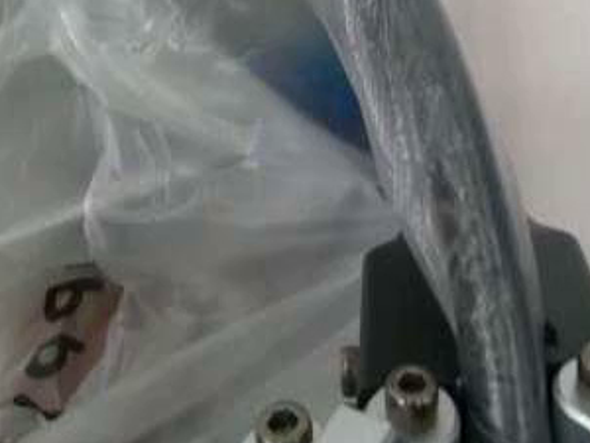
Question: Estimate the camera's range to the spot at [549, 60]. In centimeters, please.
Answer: approximately 39.9 cm

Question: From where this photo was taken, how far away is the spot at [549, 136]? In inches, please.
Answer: approximately 16.6 in

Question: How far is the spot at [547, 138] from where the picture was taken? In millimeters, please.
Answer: approximately 421 mm

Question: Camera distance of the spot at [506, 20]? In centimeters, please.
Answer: approximately 39.3 cm

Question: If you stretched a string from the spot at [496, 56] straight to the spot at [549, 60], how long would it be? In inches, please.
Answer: approximately 1.4 in

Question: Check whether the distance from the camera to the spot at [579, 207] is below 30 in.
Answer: yep

